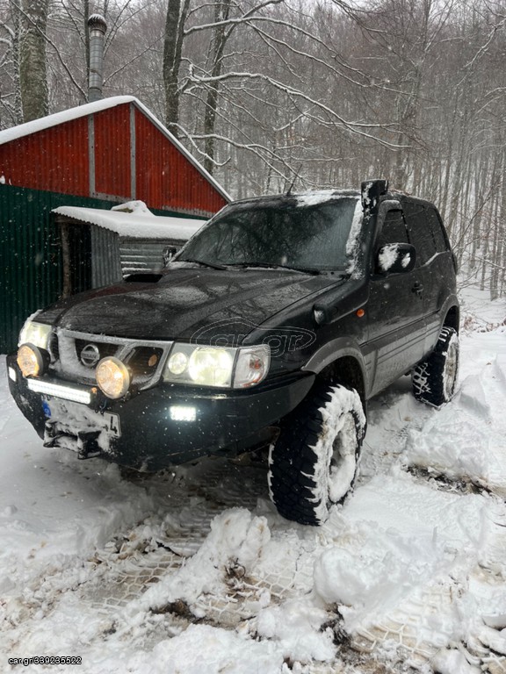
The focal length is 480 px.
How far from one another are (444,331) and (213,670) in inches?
157

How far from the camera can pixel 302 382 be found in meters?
2.41

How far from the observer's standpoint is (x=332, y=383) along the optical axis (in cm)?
280

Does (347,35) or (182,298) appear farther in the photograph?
(347,35)

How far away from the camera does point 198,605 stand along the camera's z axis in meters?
2.10

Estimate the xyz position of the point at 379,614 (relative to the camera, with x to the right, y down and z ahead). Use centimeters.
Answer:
(53, 117, 202)

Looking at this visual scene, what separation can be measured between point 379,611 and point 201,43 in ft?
71.8

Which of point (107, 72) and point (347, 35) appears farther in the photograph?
point (107, 72)

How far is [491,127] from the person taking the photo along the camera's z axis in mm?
24656

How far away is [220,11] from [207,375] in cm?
1726

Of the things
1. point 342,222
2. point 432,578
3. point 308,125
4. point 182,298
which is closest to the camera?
point 432,578

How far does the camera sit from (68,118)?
8.23 m

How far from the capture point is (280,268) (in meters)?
3.20

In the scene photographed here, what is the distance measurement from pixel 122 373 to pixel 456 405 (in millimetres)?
3665

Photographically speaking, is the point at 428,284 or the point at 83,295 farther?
the point at 428,284

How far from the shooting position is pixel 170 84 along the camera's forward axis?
13594mm

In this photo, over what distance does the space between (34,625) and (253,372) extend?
138cm

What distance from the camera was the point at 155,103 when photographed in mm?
19688

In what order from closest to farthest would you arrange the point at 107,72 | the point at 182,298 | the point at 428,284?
1. the point at 182,298
2. the point at 428,284
3. the point at 107,72

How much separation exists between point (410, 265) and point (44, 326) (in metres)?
2.32

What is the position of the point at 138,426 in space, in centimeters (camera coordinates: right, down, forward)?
(-54, 43, 227)

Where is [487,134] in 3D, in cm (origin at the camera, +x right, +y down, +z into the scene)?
(1526, -1320, 3127)

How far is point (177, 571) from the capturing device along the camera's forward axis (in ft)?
7.53
